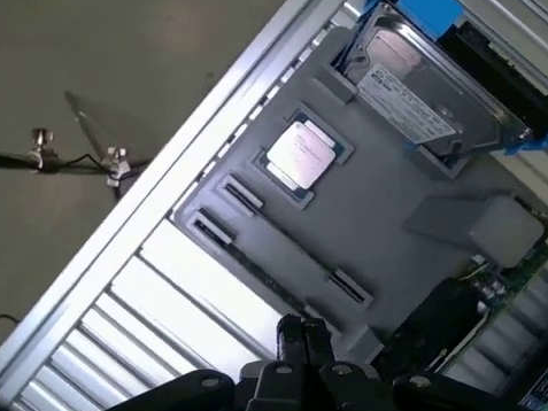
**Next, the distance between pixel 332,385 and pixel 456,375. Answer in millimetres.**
321 mm

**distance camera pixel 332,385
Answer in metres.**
0.103 m

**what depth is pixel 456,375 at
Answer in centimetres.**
37.5 cm

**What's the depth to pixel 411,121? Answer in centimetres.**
30.2 cm

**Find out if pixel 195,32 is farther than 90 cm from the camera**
yes

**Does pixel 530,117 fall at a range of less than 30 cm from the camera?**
yes

